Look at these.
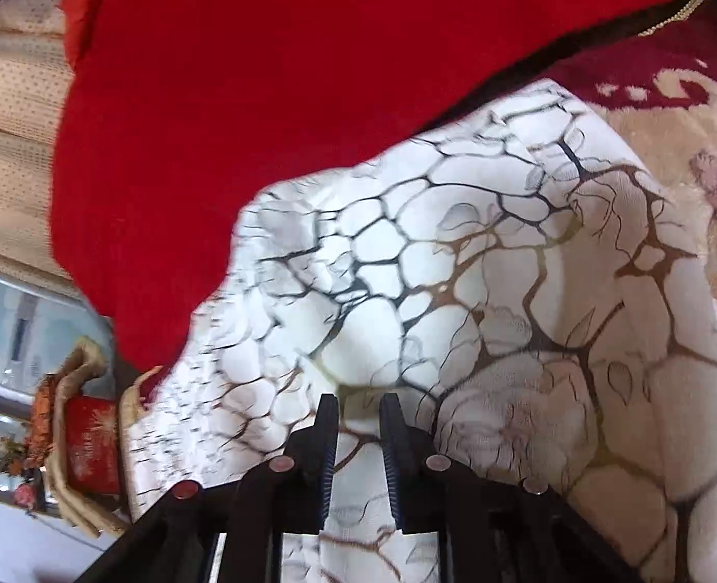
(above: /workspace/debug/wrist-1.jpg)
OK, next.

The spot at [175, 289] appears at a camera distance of 46.0 centimetres.
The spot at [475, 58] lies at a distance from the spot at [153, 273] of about 54.1 centimetres.
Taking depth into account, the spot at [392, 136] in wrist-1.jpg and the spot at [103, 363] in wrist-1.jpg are 111.5 centimetres apart.
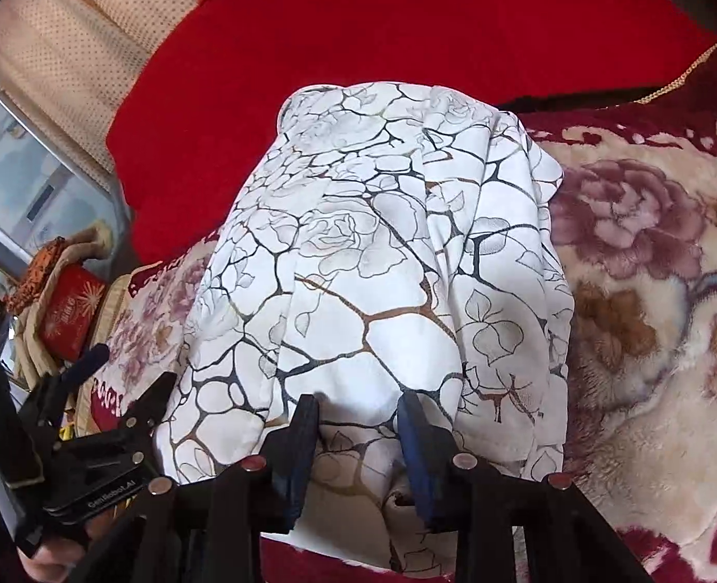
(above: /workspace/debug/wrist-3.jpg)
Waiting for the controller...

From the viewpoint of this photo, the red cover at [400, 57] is 33.9 centimetres away.
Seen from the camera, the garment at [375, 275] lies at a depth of 14.5 centimetres.
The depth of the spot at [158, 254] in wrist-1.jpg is 43.9 centimetres.
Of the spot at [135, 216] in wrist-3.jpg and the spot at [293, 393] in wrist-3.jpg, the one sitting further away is the spot at [135, 216] in wrist-3.jpg.
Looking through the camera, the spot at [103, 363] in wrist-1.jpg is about 80.8 centimetres away.
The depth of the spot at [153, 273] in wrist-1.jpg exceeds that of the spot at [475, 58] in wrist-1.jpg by 29.1 centimetres.
